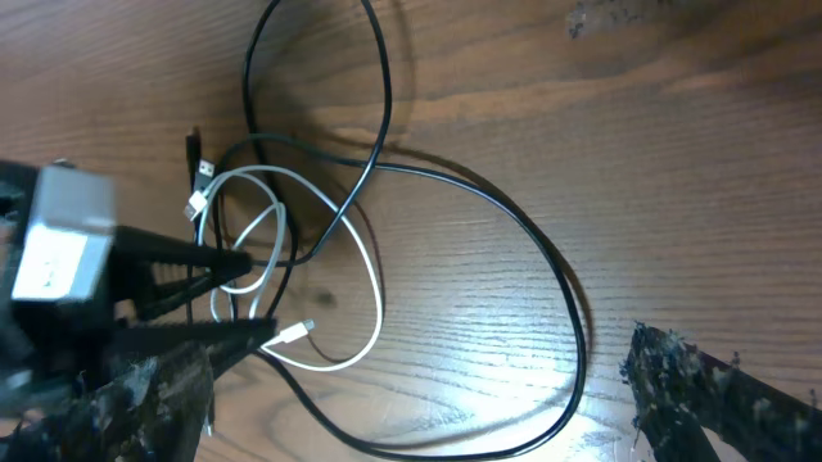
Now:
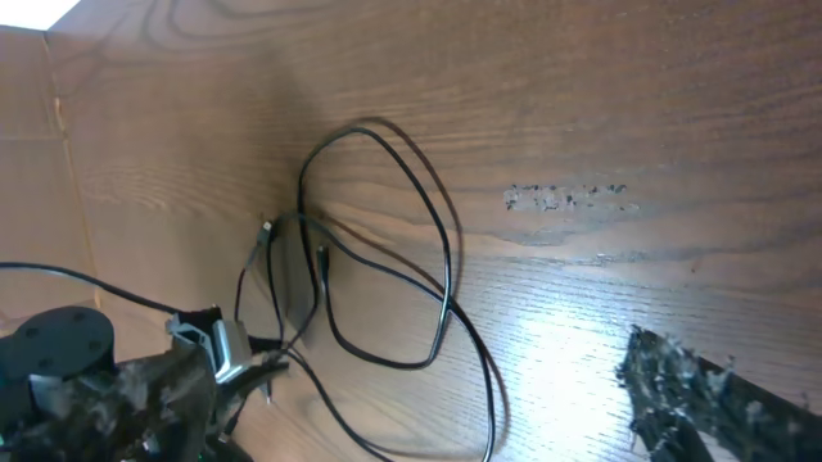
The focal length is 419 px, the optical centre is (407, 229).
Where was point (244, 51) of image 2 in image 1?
out of view
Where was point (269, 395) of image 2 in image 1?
[211, 424]
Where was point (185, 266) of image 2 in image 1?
hidden
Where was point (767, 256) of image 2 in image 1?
out of view
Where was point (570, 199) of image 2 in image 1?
[661, 0]
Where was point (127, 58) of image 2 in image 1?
out of view
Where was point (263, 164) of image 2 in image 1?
[204, 90]
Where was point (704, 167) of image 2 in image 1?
out of view
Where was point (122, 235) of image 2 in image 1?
out of view
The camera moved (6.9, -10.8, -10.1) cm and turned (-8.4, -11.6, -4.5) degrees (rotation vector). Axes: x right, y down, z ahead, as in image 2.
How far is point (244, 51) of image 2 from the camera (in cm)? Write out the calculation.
In image 1: out of view, so can't triangulate
Depth ~ 43.4 cm
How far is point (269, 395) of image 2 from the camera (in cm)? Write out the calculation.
In image 1: (211, 424)
Lens distortion: small
With the camera's turn undone = (211, 424) rotated by (8.4, 11.6, 4.5) degrees = (303, 332)
Disparity in y = 332 - 395 = -63 px
Pixels from centre = 332 - 229 = 103 px
Depth = (focal length * move down - pixels from centre * move ahead) / disparity = (419 * (-10.8) - 103 * (-10.1)) / (-63) = (-4525.2 - (-1040.3)) / (-63) = -3484.9 / (-63) = 55.3 cm
